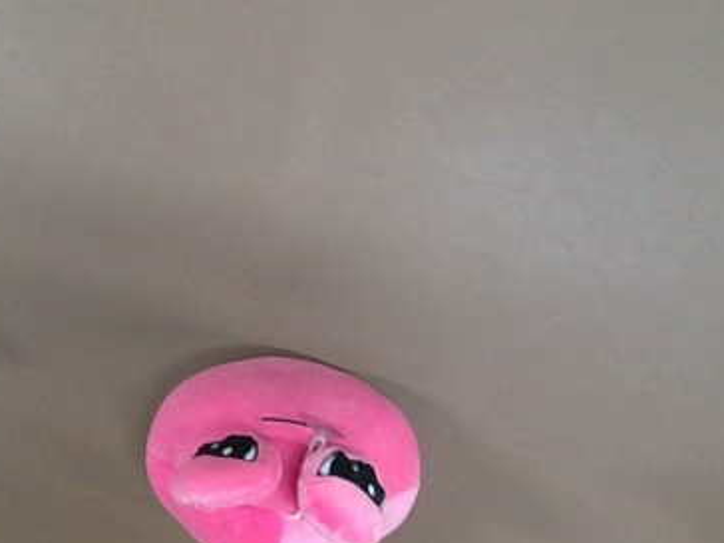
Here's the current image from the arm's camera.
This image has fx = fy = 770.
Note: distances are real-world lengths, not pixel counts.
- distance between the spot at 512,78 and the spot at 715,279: 8.2 inches
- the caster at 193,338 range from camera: not in view
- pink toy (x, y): 283,466
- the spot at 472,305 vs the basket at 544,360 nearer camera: basket not visible
